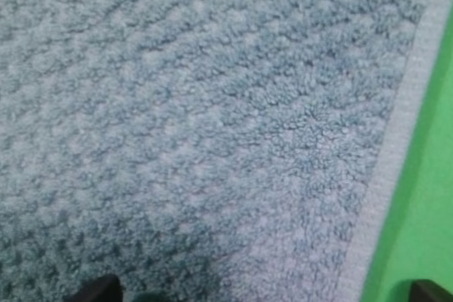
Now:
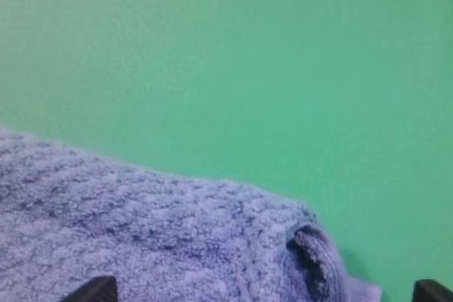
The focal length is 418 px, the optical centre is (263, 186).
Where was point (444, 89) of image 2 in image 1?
out of view
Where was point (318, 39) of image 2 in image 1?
out of view
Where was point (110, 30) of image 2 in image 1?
out of view
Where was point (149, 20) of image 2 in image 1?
out of view
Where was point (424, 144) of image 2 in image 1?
out of view
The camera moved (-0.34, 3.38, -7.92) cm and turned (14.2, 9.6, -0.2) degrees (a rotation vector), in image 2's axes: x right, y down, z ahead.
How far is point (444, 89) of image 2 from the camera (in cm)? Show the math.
Match in image 1: out of view, so can't triangulate
Estimated depth: about 20.8 cm
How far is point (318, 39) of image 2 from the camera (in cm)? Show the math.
Match in image 1: out of view, so can't triangulate
Estimated depth: about 20.9 cm
